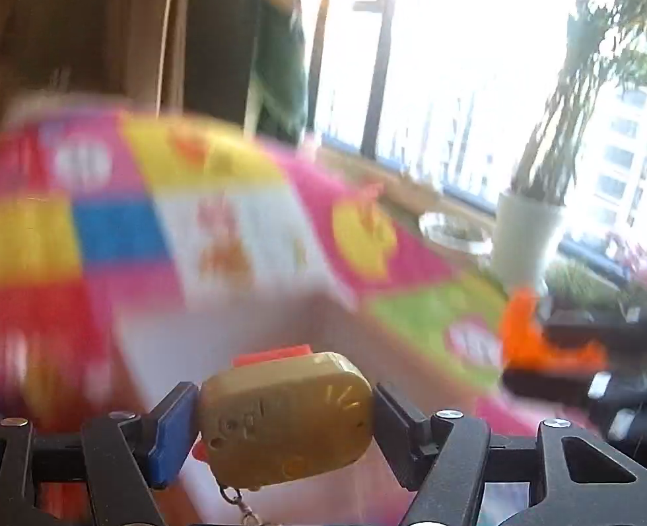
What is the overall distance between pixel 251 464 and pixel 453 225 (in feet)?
7.065

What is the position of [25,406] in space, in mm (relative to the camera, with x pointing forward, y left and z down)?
(291, 207, 100)

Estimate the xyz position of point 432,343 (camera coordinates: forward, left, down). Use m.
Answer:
(0.522, -0.119, 0.086)

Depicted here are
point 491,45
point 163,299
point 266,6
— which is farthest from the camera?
point 491,45

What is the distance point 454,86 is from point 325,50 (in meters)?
1.053

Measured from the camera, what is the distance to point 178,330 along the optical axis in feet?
1.185

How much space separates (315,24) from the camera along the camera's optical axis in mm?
3101

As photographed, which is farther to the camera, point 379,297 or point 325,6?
point 325,6

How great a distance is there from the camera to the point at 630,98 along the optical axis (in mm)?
1633

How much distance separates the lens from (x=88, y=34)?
3.310 ft

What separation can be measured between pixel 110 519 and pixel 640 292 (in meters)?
1.651

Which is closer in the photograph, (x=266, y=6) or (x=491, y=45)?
(x=266, y=6)

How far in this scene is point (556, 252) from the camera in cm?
190.5

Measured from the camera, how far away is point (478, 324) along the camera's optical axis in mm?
587

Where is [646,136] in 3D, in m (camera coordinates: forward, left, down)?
(1.621, -1.295, -0.503)

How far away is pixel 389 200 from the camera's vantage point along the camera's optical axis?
8.671 feet

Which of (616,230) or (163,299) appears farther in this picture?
(616,230)

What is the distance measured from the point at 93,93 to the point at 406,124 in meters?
2.118

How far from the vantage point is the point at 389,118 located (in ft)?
9.224

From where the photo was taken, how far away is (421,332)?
21.21 inches

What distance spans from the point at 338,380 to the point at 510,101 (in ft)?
7.797

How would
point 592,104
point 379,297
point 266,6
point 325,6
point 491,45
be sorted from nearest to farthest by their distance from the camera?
point 379,297 < point 266,6 < point 592,104 < point 491,45 < point 325,6

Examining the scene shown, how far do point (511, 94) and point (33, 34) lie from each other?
6.583 ft
